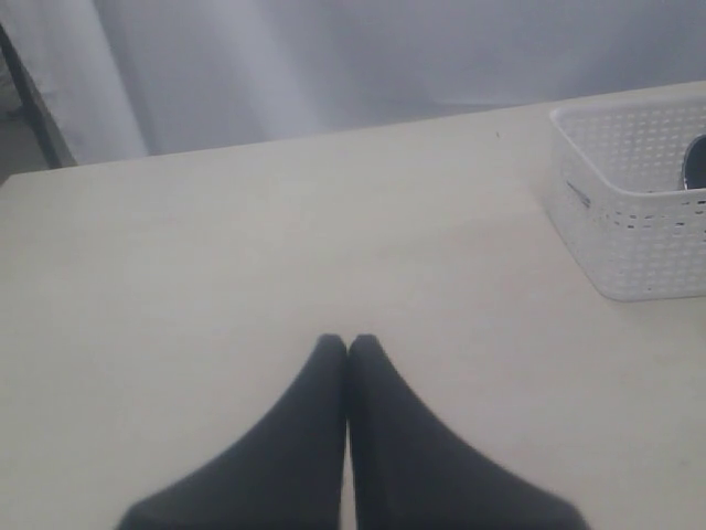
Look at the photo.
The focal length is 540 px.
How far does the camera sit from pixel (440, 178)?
566 mm

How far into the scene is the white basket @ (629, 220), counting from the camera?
349 mm

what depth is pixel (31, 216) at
574 mm

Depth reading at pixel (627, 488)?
275 mm

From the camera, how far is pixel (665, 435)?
297 mm

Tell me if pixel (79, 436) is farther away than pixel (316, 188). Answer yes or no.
no

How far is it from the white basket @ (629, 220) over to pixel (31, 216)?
559 mm

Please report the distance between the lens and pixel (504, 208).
505 mm

